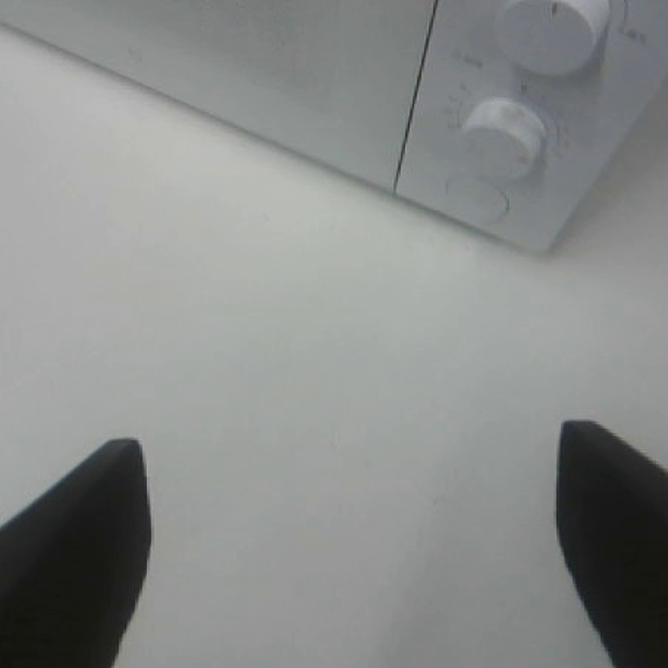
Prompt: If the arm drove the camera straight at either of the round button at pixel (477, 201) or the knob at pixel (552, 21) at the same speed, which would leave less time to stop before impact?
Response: the knob

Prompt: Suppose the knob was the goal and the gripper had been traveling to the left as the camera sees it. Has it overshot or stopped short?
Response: overshot

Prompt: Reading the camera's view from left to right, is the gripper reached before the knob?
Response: yes

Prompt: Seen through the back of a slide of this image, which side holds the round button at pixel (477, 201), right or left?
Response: left

